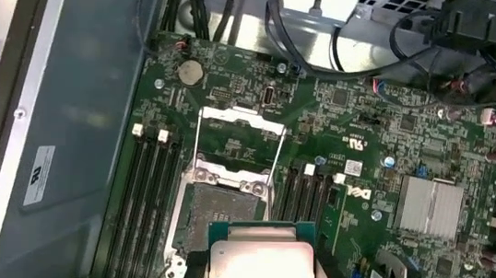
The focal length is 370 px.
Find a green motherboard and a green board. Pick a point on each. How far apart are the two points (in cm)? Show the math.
Green motherboard: pixel (395, 182), depth: about 29.3 cm
Green board: pixel (341, 129), depth: about 29.6 cm
Gap across the image: about 6.0 cm
Depth gap = 29.6 - 29.3 = 0.3 cm
Distance = sqrt(gap across the image^2 + depth gap^2) = sqrt(6.0^2 + 0.3^2) = 6.0 cm
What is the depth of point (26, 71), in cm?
14.9
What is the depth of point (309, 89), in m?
0.299
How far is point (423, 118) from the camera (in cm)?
29.7
